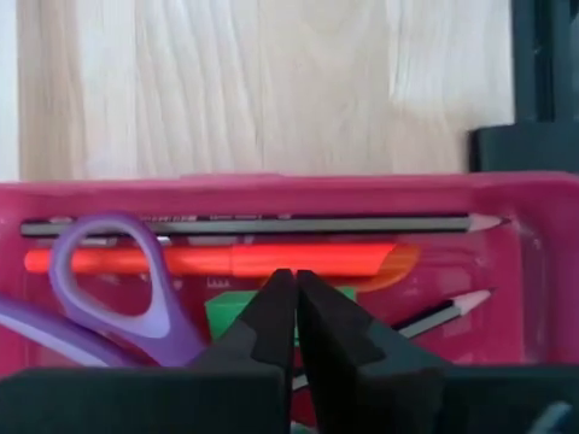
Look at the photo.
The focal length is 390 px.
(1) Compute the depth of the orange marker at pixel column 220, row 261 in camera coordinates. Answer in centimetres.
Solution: 13.1 centimetres
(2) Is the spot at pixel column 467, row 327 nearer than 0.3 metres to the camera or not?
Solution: Yes
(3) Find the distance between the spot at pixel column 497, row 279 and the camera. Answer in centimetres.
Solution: 14.4 centimetres
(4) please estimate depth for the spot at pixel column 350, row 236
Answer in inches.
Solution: 5.5 inches
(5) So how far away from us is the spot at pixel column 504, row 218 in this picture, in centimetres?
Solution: 14.3 centimetres
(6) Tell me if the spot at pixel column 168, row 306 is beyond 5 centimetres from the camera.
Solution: Yes
